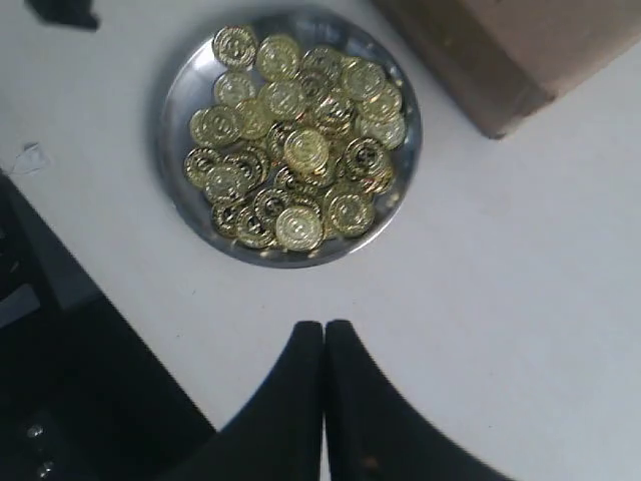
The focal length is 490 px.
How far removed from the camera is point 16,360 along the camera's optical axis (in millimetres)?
457

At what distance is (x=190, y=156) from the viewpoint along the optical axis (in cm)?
38.1

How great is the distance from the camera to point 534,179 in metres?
0.36

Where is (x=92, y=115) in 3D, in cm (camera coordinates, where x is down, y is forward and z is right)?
(-8.5, 39.5, -18.0)

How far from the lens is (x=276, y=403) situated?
80 millimetres

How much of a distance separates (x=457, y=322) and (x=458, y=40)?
0.19 metres

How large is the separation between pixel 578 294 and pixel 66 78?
0.42m

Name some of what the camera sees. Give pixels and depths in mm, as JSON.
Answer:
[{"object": "round shiny silver metal plate", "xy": [175, 90], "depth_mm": 379}]

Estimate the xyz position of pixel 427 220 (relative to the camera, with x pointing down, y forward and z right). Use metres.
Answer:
(-0.001, 0.365, 0.080)

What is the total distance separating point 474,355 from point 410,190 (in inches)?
4.97

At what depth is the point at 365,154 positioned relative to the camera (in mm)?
363

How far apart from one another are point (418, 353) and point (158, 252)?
209 millimetres

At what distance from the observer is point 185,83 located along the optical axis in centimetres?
38.0

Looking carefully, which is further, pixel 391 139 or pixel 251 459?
pixel 391 139

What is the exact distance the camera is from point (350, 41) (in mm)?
369

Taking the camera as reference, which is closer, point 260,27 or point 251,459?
point 251,459

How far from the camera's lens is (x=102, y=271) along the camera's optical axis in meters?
0.39
